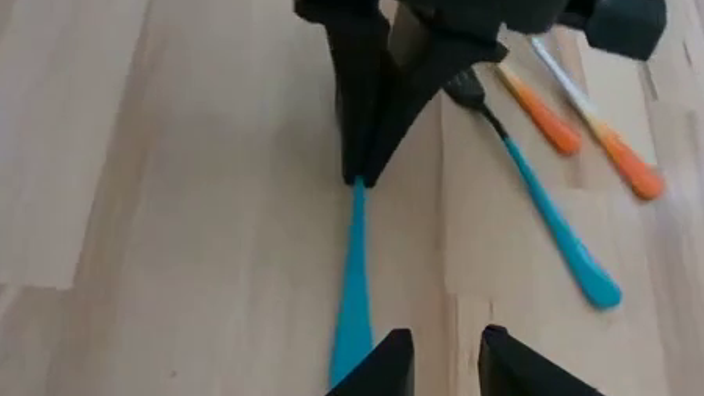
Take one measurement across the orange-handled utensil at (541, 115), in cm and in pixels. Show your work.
Real span ~ 6.1 cm
Endpoints: (496, 71), (576, 150)
Span in the image = sqrt((576 - 496)**2 + (150 - 71)**2) = 112 px
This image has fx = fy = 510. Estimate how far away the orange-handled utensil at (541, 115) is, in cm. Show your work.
Depth = focal length * real span / span in the image = 510 * 6.1 / 112 = 27.8 cm
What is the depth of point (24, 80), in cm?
19.1
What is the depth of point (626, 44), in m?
0.184
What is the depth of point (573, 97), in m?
0.284
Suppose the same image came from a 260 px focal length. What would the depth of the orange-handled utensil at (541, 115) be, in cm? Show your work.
Depth = focal length * real span / span in the image = 260 * 6.1 / 112 = 14.2 cm
